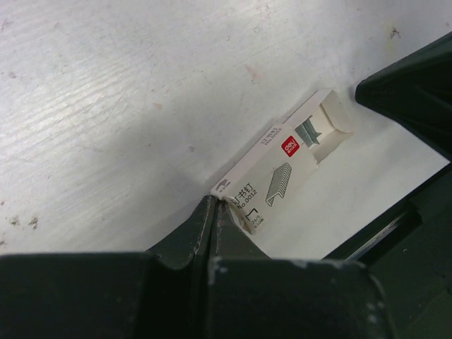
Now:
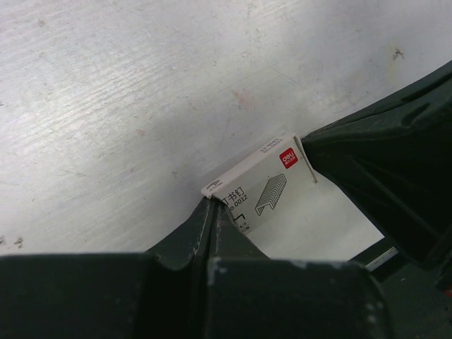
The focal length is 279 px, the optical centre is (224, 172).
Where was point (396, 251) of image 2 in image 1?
[396, 225]
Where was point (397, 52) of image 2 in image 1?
[394, 31]
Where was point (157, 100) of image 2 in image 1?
[174, 74]
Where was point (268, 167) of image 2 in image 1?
moved
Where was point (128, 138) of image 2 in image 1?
[145, 112]
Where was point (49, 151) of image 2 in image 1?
[64, 126]
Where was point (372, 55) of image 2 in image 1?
[372, 33]
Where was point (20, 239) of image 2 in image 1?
[35, 220]
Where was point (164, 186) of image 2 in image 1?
[181, 161]
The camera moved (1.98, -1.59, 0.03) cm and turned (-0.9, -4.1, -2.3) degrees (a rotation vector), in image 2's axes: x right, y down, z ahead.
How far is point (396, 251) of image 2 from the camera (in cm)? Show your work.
Match in image 1: (396, 225)
Lens distortion: small
Corrected for the turn = (396, 225) rotated by (0.9, 4.1, 2.3) degrees = (422, 230)
Disparity in x = 422 − 396 = 26 px
Pixels from centre = 422 − 224 = 198 px
Depth = (focal length × move right − pixels from centre × move ahead) / disparity = (279 × 1.98 − 198 × 0.03) / 26 = (552.42 − 5.94) / 26 = 546.48 / 26 = 21.0 cm
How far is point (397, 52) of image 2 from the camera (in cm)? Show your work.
Match in image 1: (394, 31)
Lens distortion: small
Corrected for the turn = (394, 31) rotated by (0.9, 4.1, 2.3) degrees = (430, 26)
Disparity in x = 430 − 397 = 33 px
Pixels from centre = 430 − 224 = 206 px
Depth = (focal length × move right − pixels from centre × move ahead) / disparity = (279 × 1.98 − 206 × 0.03) / 33 = (552.42 − 6.18) / 33 = 546.24 / 33 = 16.6 cm
